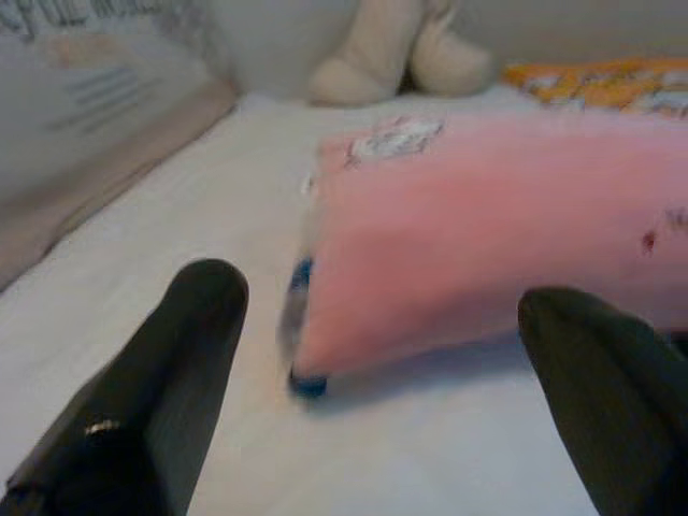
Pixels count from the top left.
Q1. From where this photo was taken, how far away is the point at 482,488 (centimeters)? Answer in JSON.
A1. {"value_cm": 26.7}

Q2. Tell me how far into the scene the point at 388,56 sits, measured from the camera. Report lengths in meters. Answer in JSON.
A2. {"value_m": 1.074}

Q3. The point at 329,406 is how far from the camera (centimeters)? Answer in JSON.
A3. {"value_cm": 31.9}

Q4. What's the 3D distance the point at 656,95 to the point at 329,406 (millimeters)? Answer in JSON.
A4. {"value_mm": 992}

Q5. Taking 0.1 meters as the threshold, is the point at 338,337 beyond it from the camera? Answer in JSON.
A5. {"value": true}

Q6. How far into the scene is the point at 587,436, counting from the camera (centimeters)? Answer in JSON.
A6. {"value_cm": 7.8}

